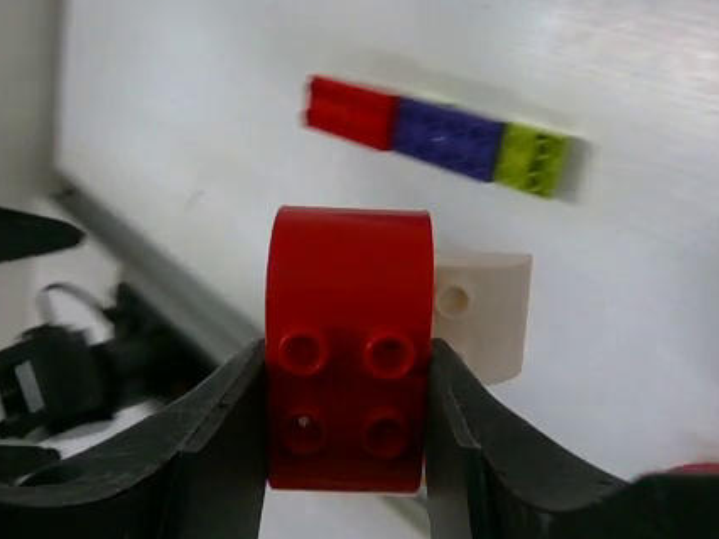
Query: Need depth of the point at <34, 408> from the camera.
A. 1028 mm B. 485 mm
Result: B.
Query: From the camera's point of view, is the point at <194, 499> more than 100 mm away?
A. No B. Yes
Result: A.
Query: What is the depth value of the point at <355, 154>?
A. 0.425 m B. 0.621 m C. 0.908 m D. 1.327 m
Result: A.
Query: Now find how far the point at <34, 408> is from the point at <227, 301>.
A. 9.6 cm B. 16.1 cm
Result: B.
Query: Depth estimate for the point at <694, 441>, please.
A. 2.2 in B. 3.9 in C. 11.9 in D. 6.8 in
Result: C.
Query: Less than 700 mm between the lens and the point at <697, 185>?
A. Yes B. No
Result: A.
